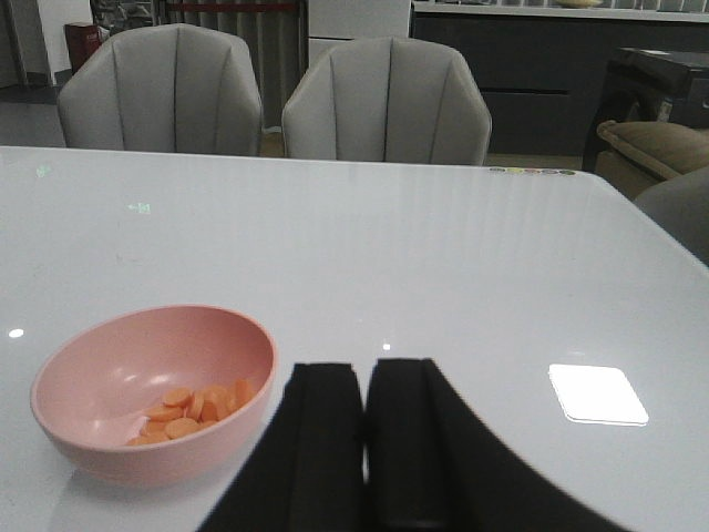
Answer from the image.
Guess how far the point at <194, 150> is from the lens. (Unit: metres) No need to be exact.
I'd estimate 1.37 metres.
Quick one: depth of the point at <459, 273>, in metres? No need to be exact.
Roughly 0.57 metres from the viewpoint.
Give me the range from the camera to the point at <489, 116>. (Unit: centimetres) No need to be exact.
Approximately 118 centimetres.
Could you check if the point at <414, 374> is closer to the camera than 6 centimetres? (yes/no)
no
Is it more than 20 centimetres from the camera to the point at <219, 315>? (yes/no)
yes
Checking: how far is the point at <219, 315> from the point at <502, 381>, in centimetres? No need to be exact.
I get 21 centimetres.
